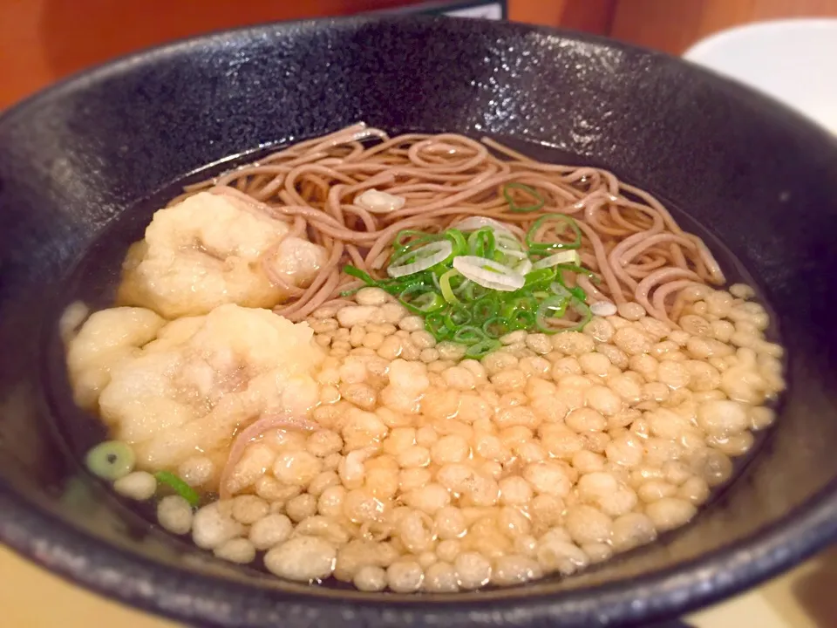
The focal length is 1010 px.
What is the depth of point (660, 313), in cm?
23.0
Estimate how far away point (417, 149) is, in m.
0.28
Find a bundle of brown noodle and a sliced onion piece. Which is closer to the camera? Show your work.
Bundle of brown noodle: pixel (451, 198), depth ≈ 26.3 cm
Sliced onion piece: pixel (489, 273), depth ≈ 22.7 cm
Depths: 22.7 < 26.3
Answer: sliced onion piece
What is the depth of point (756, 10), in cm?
34.6
